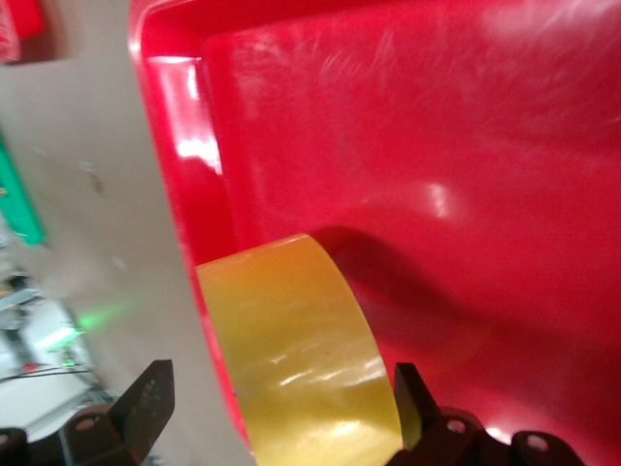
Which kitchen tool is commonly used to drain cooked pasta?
A colander
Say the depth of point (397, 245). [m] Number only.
0.159
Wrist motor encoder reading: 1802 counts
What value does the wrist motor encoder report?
1802 counts
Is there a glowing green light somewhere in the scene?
Yes, a green light glows on the left side.
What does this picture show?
A shiny yellow roll that looks like tape sits between black gripper fingers at the edge of a red plastic tray.
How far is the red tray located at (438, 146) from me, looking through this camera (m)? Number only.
0.129
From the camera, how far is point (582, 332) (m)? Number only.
0.120
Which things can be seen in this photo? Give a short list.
Red tray, yellow tape roll, black gripper fingers, green object
